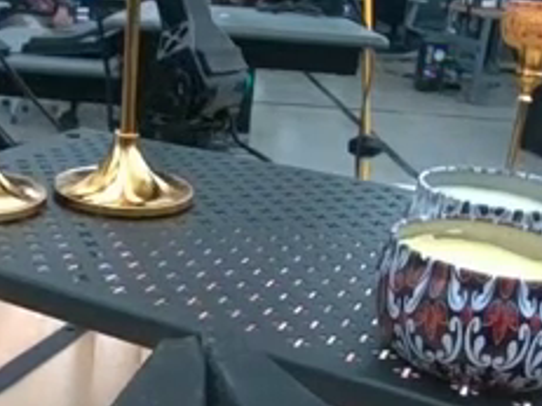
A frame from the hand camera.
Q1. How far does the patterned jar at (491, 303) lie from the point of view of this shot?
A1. about 210 mm

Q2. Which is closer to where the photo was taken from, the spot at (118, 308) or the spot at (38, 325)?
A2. the spot at (118, 308)

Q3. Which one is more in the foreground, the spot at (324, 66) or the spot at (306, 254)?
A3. the spot at (306, 254)

